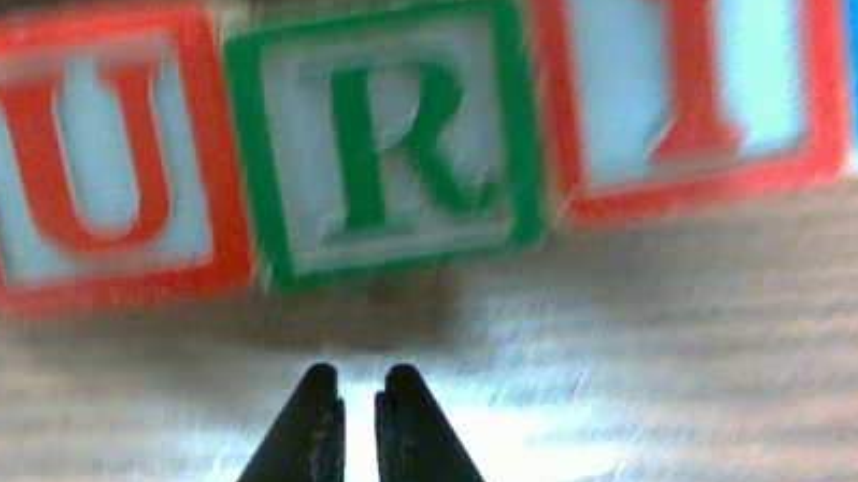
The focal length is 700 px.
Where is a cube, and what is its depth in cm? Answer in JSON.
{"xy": [381, 89], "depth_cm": 6.9}
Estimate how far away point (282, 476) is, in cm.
6.7
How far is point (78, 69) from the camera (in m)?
0.069
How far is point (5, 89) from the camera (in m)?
0.069
